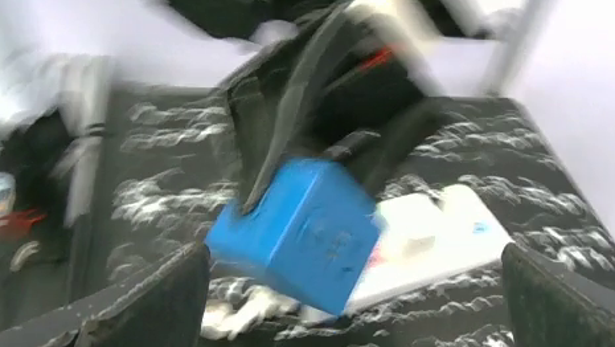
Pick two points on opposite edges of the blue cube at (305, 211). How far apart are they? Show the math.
Real span ≈ 6.6 cm
Opposite edges: (269, 285), (330, 162)
Span in the image = √((330 − 269)² + (285 − 162)²) = 137 px
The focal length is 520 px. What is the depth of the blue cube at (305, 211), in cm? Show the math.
Distance = focal length × real span / span in the image = 520 × 6.6 / 137 = 25.1 cm
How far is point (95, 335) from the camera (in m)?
0.086
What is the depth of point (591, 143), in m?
0.834
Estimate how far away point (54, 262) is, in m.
0.568
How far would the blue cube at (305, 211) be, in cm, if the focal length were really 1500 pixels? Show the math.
Distance = focal length × real span / span in the image = 1500 × 6.6 / 137 = 72.3 cm
